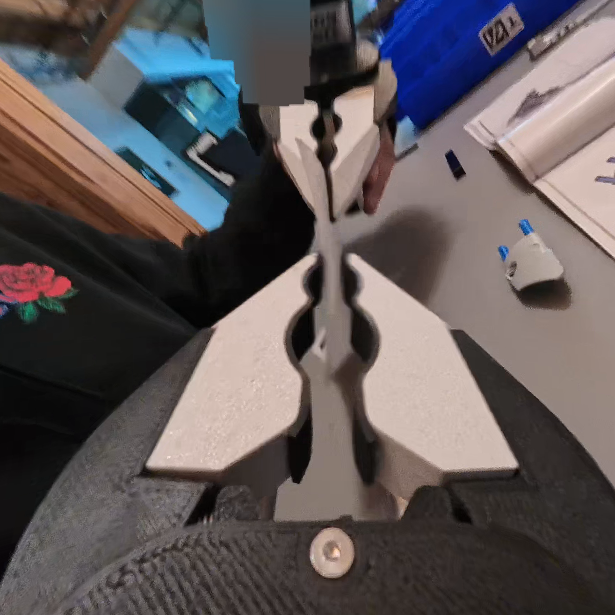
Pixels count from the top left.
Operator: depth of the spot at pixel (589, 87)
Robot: 20.3 cm
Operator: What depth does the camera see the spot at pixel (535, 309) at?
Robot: 17.1 cm
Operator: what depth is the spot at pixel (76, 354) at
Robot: 29.1 cm
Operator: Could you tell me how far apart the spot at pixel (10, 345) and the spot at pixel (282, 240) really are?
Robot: 23.2 cm
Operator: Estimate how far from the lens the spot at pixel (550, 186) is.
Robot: 20.5 cm
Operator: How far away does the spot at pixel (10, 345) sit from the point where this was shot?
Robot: 26.7 cm
